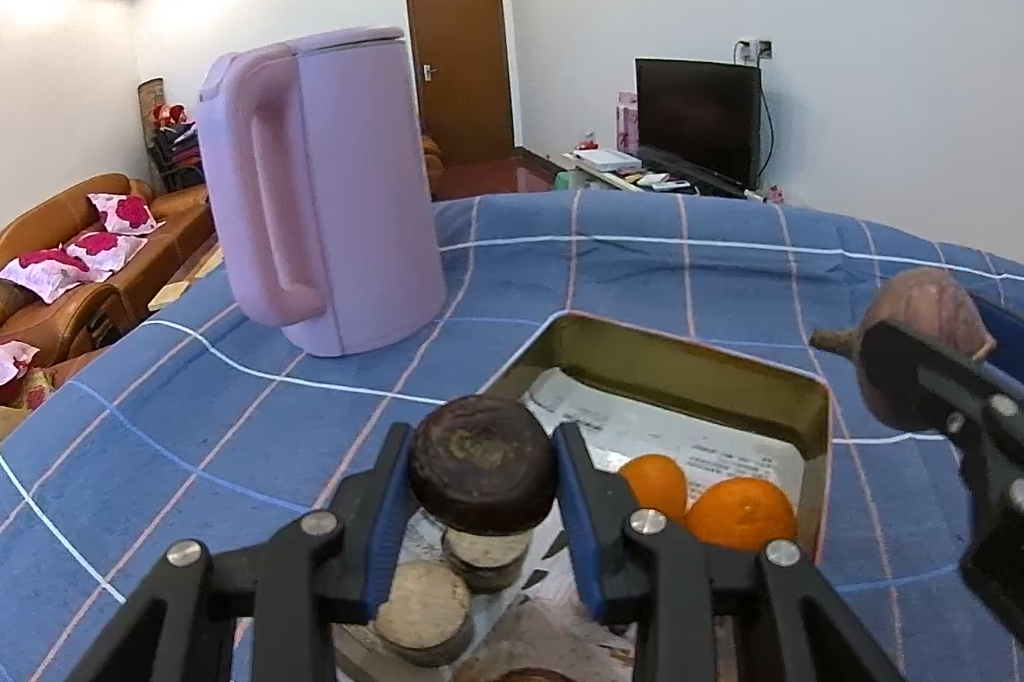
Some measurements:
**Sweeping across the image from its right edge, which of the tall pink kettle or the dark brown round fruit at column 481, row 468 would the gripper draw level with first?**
the dark brown round fruit

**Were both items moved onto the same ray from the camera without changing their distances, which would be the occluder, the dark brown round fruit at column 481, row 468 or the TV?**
the dark brown round fruit

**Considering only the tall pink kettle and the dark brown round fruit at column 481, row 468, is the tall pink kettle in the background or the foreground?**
the background

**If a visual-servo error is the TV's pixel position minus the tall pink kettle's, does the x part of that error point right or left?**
right

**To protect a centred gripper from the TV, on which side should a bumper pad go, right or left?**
right

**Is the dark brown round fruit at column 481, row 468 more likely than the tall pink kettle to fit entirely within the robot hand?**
yes

